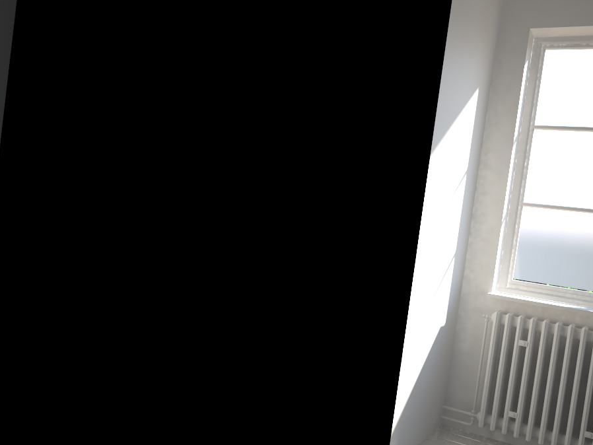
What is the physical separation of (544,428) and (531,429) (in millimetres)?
68

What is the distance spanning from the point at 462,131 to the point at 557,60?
3.01ft

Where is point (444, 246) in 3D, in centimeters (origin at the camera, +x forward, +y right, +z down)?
(303, 77, 13)

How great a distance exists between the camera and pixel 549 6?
10.9 ft

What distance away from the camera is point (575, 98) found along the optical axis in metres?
3.39

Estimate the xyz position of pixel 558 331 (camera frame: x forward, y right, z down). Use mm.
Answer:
(3043, 1387, 574)

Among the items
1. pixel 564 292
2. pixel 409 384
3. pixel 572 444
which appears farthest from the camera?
pixel 564 292

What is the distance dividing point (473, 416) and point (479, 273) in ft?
2.70

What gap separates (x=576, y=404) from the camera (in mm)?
3045

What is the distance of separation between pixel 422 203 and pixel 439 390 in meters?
1.69

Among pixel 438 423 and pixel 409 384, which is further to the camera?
pixel 438 423

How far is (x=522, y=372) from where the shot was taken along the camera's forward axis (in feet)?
10.7

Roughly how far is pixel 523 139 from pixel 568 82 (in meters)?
0.41

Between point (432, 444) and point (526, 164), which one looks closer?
point (432, 444)

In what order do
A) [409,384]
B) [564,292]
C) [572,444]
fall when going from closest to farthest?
[409,384], [572,444], [564,292]

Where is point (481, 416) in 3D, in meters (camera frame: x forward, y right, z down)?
(3.21, 1.03, 1.08)

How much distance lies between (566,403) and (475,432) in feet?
1.80

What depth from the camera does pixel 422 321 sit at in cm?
288

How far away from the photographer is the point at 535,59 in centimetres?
349

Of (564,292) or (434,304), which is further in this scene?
(564,292)

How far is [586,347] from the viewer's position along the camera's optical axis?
3106 millimetres

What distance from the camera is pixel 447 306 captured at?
10.6 feet

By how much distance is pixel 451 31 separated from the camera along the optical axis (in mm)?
2703
